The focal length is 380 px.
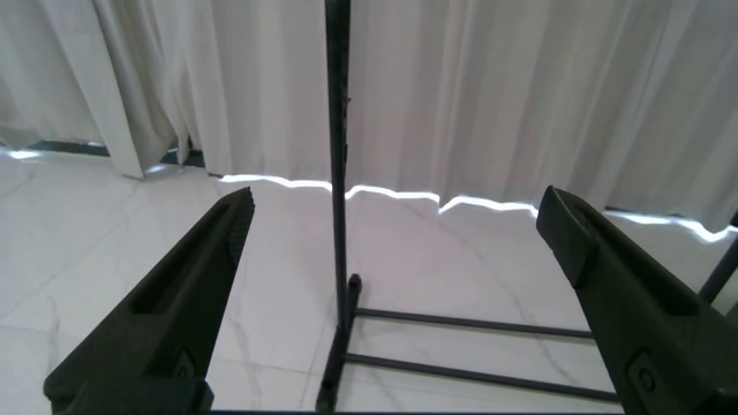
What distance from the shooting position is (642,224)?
1402mm

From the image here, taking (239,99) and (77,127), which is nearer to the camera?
(239,99)

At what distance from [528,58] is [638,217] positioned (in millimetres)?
774

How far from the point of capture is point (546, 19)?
1.11m

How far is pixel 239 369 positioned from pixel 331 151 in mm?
574

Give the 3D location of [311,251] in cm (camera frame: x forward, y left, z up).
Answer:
(120.4, 18.0, -13.7)

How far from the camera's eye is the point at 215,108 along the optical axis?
4.566 feet

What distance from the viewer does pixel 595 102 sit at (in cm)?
117.7

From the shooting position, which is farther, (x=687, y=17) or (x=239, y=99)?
(x=239, y=99)

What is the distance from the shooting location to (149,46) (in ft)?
4.37

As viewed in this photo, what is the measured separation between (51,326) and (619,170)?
1.74 metres

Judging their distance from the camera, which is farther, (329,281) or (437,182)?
(437,182)

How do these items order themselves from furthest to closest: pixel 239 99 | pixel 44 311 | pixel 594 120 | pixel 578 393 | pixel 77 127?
pixel 77 127, pixel 239 99, pixel 594 120, pixel 44 311, pixel 578 393

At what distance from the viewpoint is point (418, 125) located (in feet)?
4.41

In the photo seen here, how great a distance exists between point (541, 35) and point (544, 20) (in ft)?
0.14

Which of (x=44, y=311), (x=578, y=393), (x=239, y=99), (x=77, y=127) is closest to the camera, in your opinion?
(x=578, y=393)

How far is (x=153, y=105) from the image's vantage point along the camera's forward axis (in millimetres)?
1455

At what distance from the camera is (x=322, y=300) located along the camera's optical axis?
1.03m

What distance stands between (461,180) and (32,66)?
1.69 metres

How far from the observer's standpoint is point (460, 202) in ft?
4.82

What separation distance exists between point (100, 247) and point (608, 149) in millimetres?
1681

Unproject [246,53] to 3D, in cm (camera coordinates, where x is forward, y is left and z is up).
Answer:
(129.6, 42.4, 54.3)

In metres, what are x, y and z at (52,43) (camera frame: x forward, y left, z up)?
(1.350, 1.153, 0.608)
